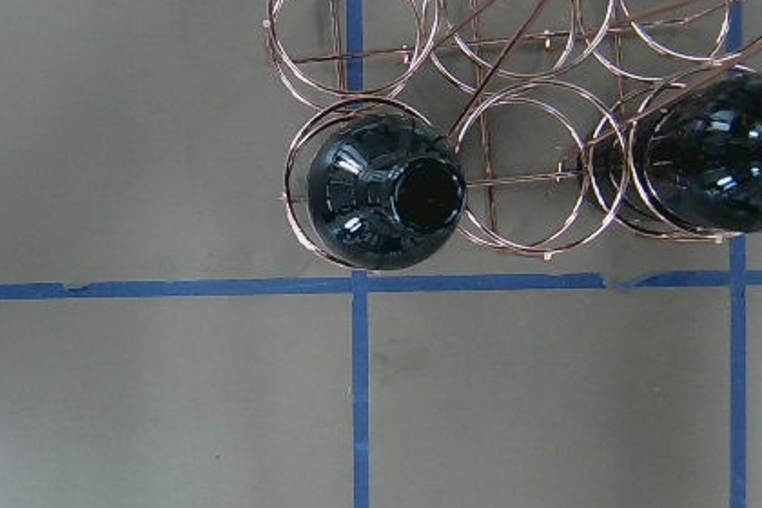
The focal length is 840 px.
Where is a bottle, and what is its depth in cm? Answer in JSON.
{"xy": [385, 189], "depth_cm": 29.1}
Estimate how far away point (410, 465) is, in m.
0.535
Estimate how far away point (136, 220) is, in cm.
53.8
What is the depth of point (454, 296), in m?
0.532
